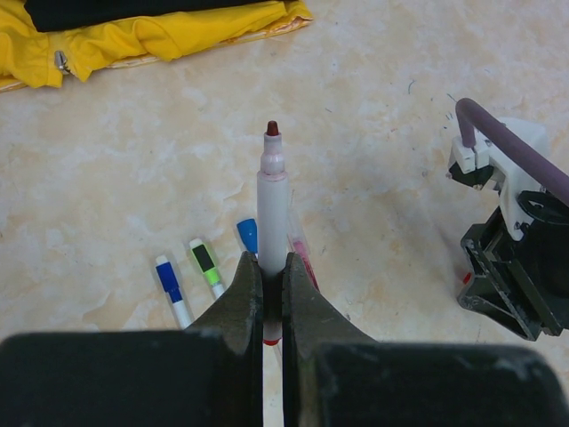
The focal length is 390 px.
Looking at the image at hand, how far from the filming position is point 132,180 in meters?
0.336

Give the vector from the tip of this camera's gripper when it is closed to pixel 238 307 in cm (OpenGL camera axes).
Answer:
(-0.8, -0.4, 5.5)

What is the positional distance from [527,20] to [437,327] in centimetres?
41.0

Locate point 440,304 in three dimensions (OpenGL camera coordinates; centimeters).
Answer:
(14.8, -8.6, -36.7)

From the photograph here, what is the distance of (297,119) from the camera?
15.17 inches

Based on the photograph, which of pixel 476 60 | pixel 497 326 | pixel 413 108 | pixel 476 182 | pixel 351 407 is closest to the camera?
pixel 351 407

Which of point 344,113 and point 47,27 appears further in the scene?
point 344,113

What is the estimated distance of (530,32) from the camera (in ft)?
1.594

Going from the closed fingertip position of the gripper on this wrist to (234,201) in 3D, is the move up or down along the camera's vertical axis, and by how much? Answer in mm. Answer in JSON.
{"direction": "up", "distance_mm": 30}

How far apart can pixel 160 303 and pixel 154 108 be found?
0.590ft

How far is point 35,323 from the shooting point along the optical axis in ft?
0.959

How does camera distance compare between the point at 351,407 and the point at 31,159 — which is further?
the point at 31,159

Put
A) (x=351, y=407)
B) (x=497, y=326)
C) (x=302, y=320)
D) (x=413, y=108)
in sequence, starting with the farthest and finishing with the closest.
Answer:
(x=413, y=108) > (x=497, y=326) > (x=302, y=320) > (x=351, y=407)

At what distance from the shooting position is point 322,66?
1.339 ft

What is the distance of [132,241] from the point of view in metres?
0.323

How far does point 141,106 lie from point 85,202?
4.05 inches

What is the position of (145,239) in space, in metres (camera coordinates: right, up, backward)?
(-0.119, -0.022, -0.326)

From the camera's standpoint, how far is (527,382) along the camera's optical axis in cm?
3.3

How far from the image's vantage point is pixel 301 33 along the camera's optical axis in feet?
1.358

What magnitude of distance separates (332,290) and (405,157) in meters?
0.160

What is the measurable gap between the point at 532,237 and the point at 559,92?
1.032ft

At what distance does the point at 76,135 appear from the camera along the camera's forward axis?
1.101 feet

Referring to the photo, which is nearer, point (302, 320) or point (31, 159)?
point (302, 320)

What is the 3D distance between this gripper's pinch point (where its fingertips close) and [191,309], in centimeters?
19.5

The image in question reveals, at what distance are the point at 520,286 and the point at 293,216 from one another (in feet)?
0.612

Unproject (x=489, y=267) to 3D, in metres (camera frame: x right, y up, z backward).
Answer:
(0.147, -0.039, -0.277)

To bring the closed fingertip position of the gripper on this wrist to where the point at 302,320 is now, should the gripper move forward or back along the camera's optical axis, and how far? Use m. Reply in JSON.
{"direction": "back", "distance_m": 0.063}
